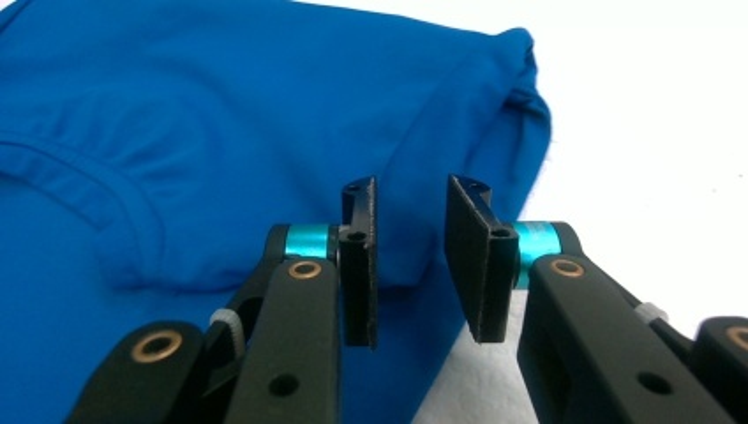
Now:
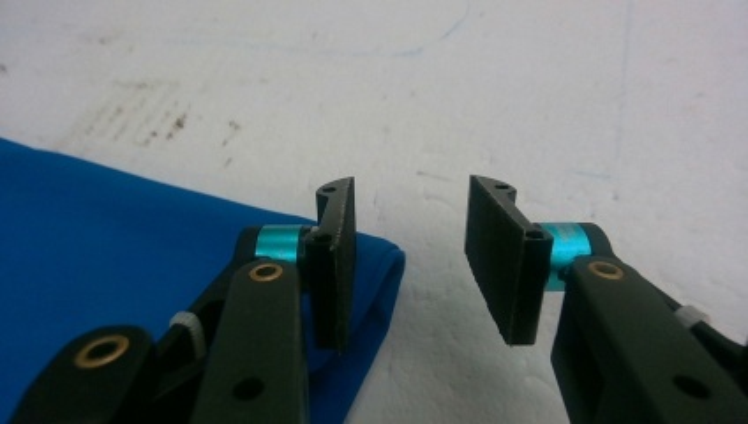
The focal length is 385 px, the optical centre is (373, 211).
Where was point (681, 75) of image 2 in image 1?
out of view
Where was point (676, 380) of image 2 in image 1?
on the gripper
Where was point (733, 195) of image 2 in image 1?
out of view
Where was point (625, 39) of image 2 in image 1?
out of view
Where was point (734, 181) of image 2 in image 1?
out of view
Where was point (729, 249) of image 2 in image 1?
out of view
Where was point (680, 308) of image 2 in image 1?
on the gripper
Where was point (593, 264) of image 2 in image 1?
on the gripper
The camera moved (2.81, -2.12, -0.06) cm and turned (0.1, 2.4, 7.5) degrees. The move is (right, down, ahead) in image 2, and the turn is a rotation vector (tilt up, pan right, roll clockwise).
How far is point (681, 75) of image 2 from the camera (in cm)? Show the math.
Match in image 1: out of view, so can't triangulate
Depth by eye ≈ 14.5 cm
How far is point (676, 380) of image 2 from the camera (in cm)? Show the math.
Match in image 1: it moves with the camera, so can't triangulate
Depth by eye ≈ 4.8 cm
